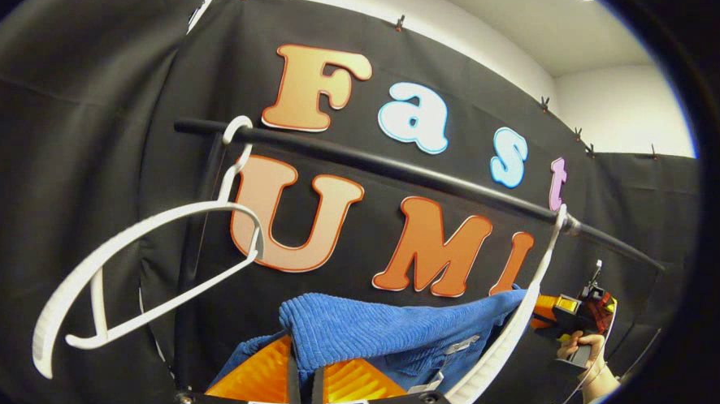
Checking: how far is the blue corduroy jacket located at [383, 326] from the black rail located at [407, 170]?
A. 13.7 cm
B. 6.3 cm
A.

distance camera the surface at [348, 180]
A. 34.0 cm
B. 64.1 cm
B.

Can you tell how much farther the camera is from the surface at [477, 237] than from the surface at [383, 398]?
A. 71.3 cm
B. 40.1 cm
A.

depth check: the black rail located at [407, 170] vs the blue corduroy jacket located at [383, 326], which is farther
A. the black rail
B. the blue corduroy jacket
A.

Does the surface at [229, 177] appear deeper in the image than the surface at [215, 204]?
A. Yes
B. No
A.

